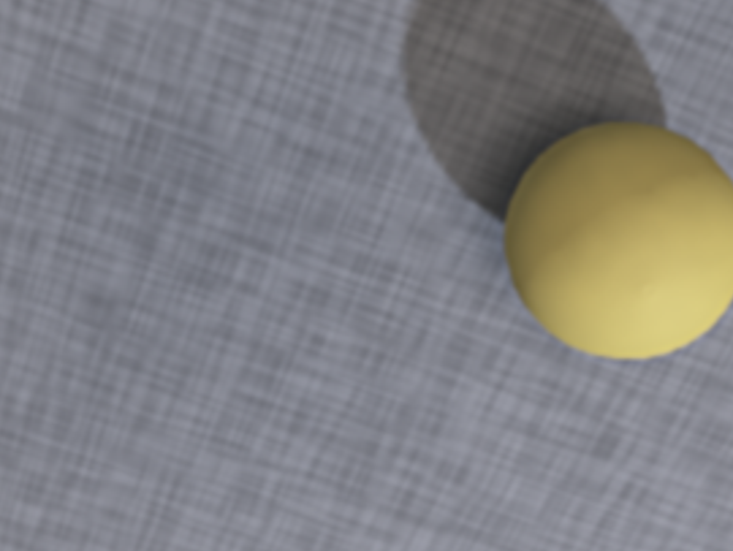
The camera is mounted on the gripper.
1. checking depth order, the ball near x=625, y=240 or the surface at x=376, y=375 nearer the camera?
ball near x=625, y=240
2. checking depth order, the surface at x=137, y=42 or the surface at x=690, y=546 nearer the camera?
surface at x=137, y=42
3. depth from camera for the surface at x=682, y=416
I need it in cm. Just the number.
40.0
